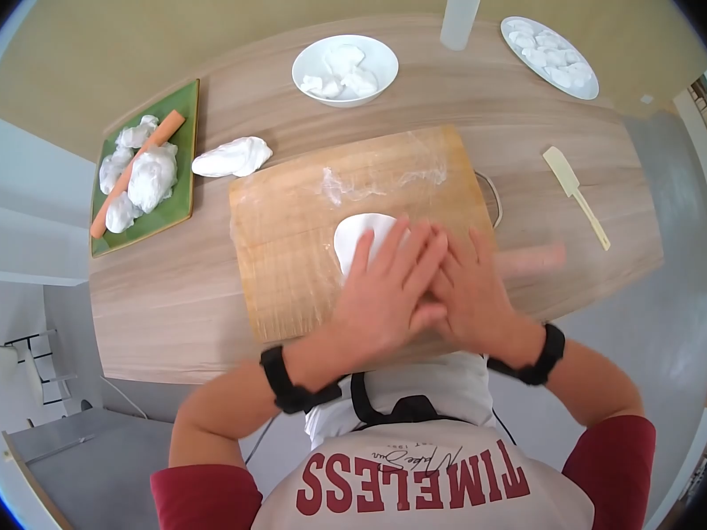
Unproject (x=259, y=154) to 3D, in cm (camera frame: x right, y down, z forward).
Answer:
(-12.1, -14.4, 31.8)

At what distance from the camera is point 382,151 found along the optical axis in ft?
1.041

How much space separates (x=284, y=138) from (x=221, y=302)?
24.1 centimetres

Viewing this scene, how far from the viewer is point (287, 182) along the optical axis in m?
0.324

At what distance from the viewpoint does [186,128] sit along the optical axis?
0.346 m

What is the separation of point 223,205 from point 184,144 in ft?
0.485

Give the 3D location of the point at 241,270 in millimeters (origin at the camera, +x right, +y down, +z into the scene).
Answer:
(-139, 7, 321)

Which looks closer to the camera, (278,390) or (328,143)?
(278,390)

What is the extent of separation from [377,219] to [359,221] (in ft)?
0.067

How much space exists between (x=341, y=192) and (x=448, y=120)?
0.188 m

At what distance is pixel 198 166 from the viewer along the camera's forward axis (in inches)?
12.38

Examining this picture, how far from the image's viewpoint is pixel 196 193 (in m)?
0.355

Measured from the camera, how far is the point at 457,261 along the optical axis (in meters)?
0.260

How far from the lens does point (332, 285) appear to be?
309 mm

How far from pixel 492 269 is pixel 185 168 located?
43.9 cm

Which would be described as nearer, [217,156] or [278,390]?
[278,390]

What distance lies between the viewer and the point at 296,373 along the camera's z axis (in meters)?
0.235

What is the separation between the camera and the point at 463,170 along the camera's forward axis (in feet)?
1.022

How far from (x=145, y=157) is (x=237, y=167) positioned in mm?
157

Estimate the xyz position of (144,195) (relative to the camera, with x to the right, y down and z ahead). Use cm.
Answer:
(-30.2, -10.0, 29.9)
